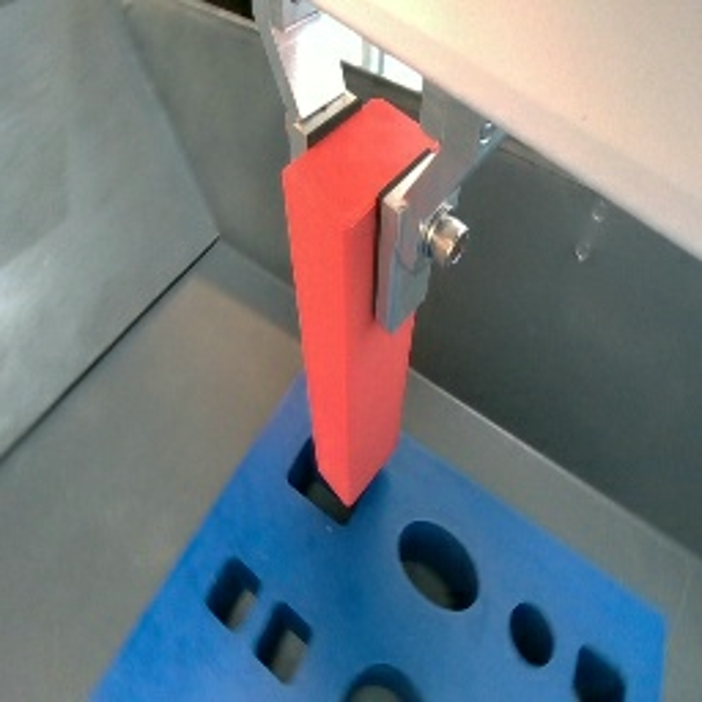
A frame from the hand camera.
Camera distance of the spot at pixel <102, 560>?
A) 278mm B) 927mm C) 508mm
A)
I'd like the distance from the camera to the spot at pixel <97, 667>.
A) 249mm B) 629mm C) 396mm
A)
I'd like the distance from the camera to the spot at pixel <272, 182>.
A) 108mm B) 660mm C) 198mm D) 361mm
D)
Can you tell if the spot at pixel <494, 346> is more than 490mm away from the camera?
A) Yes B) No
B)
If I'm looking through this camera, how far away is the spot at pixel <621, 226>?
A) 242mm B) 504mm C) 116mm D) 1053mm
A)
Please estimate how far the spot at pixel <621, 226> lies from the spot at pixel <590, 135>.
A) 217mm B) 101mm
A)
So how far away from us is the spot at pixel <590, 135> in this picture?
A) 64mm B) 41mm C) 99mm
A)
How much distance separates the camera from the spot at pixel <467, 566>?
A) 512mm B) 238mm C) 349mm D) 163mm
B)
